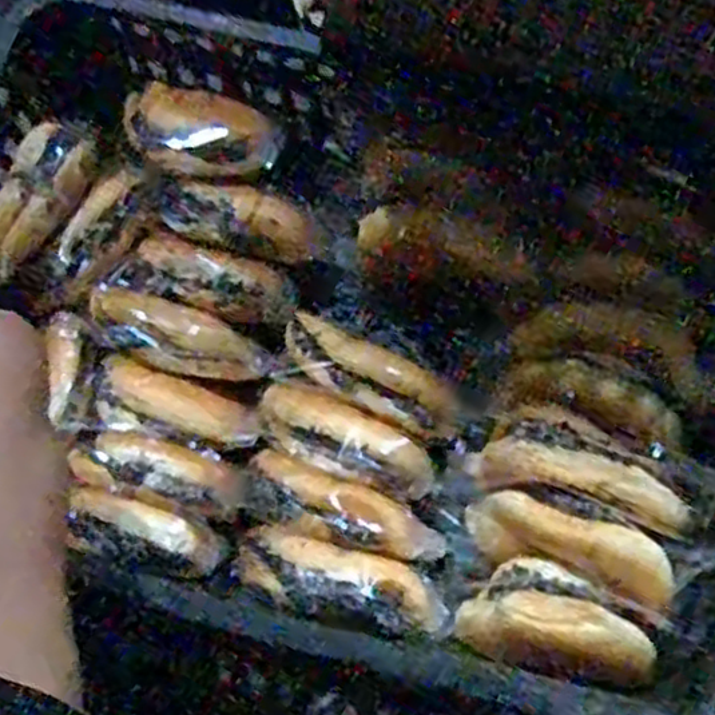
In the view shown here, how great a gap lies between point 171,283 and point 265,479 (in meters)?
0.166

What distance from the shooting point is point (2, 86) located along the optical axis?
0.677 metres

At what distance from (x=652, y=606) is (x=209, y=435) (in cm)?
33.6

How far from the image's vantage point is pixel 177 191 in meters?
0.725

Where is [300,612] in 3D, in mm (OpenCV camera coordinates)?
(-39, 172, 612)

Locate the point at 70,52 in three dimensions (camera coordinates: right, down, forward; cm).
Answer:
(-21.4, -22.7, 69.2)

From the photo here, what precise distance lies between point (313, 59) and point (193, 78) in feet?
0.318

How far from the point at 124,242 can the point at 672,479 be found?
449 mm

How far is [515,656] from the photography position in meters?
0.597

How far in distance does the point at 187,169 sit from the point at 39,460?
12.78 inches

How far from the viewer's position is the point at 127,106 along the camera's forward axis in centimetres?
71.9

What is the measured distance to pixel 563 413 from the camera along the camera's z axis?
2.145 ft

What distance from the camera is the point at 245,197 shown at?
2.392ft

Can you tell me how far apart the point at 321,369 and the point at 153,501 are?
152 millimetres

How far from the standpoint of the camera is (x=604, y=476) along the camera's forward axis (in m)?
0.644

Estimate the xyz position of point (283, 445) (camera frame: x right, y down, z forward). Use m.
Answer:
(-0.053, 0.064, 0.663)

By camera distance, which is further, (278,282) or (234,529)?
(278,282)

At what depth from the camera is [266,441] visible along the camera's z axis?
0.671 m

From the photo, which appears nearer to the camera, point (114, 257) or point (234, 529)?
point (234, 529)

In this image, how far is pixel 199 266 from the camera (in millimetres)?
699
